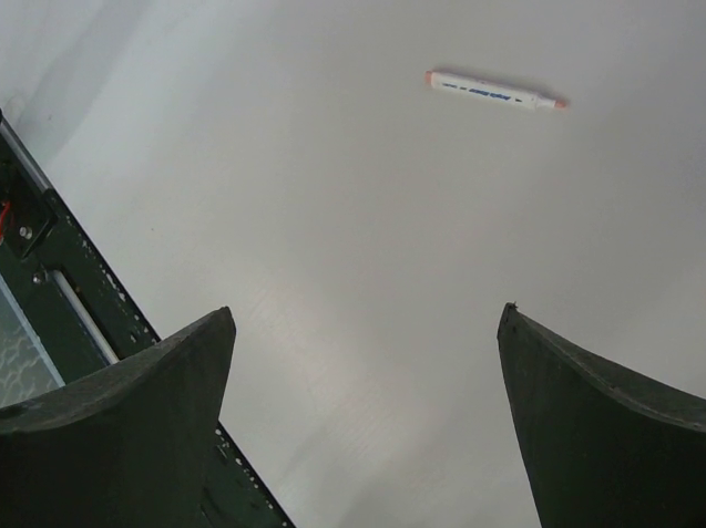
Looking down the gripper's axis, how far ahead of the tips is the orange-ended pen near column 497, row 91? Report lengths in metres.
Something like 0.260 m.
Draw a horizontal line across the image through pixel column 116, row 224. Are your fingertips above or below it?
The fingertips appear below pixel column 116, row 224 in the image.
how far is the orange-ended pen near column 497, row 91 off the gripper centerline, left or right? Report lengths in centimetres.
My estimate is 10.1 cm right.
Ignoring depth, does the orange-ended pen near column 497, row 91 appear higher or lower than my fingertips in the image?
In the image, the orange-ended pen near column 497, row 91 appears higher than the fingertips.
